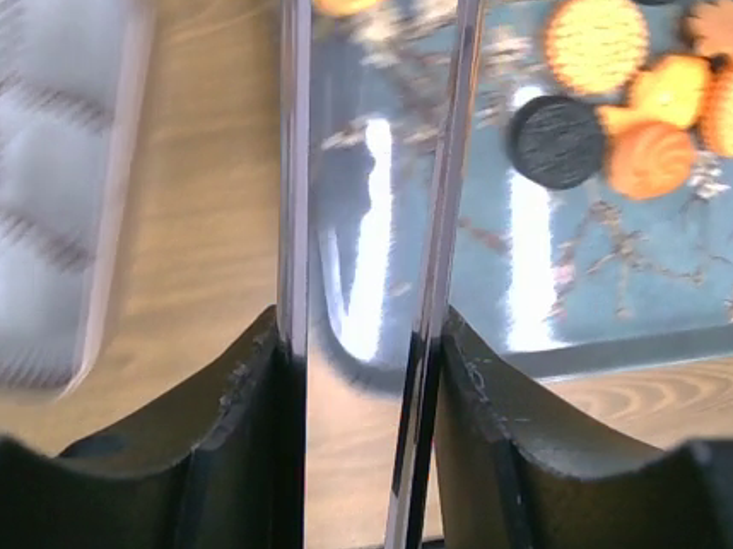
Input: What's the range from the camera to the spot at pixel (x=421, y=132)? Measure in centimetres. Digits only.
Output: 32.3
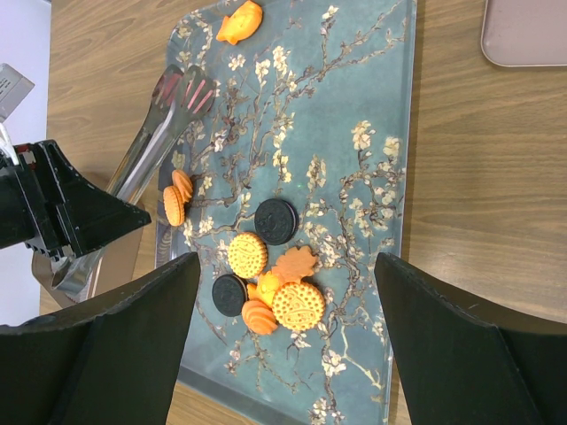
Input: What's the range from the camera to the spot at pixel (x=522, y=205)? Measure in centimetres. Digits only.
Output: 24.3
